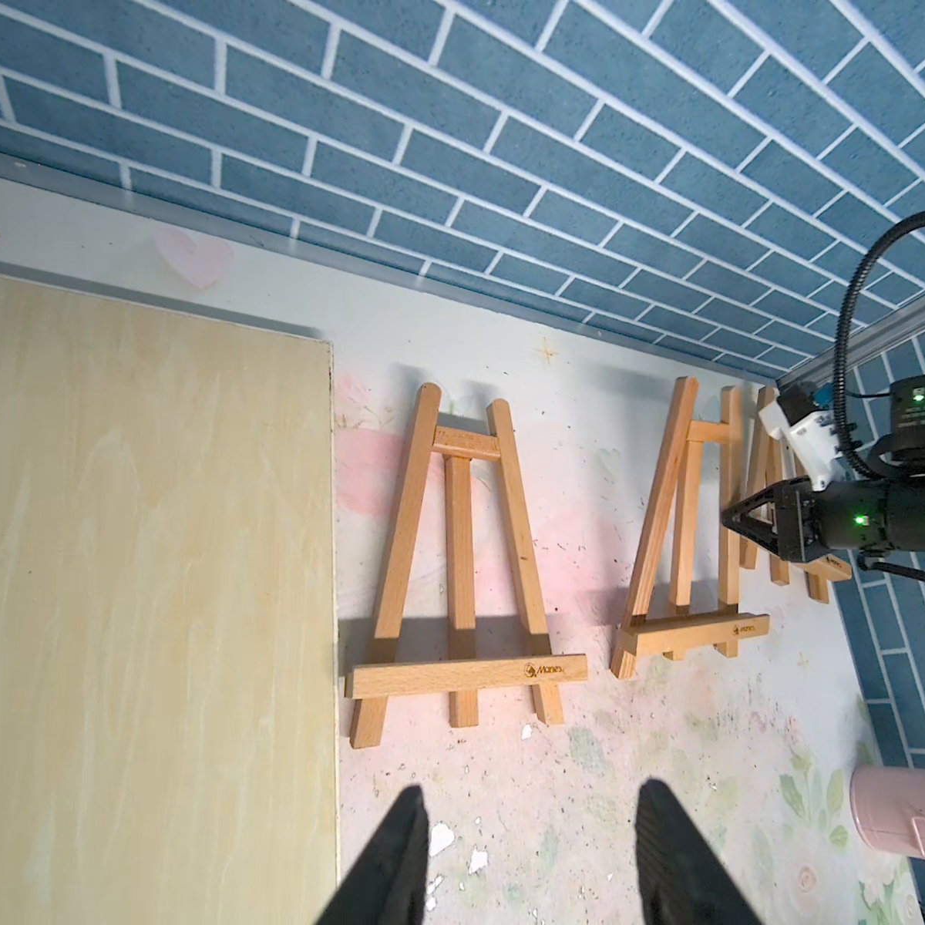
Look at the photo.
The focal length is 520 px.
For the fingertips to be even with the propped easel @ (383,679), the arm must advance 20 cm.
The lateral move that lines the hand up with the propped easel @ (383,679) is 10 cm to the left.
